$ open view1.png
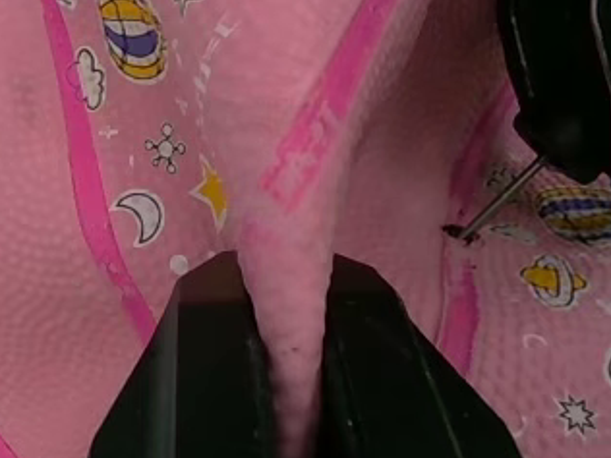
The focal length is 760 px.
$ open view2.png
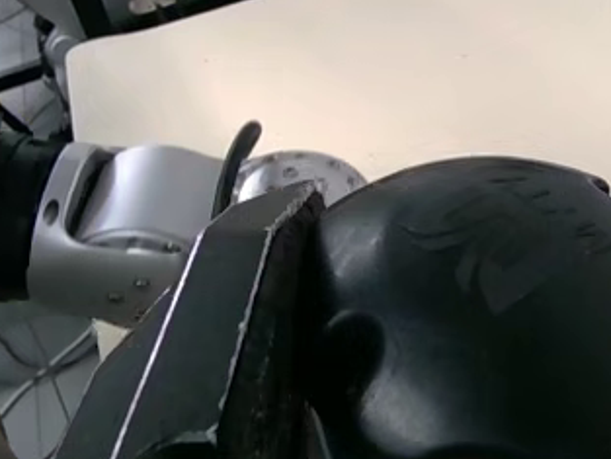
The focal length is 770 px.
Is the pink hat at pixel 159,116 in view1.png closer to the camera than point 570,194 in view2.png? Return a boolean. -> false
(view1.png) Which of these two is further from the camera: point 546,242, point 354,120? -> point 546,242
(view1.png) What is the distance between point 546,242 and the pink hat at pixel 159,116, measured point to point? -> ~0.064 m
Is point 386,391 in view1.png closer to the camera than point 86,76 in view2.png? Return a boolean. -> true
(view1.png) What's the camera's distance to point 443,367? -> ~0.070 m
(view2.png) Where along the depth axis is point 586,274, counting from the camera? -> ~0.071 m
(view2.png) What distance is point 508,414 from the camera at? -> ~0.065 m
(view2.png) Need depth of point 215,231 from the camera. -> ~0.080 m
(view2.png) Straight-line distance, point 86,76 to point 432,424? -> ~0.674 m
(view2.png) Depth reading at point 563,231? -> ~0.075 m
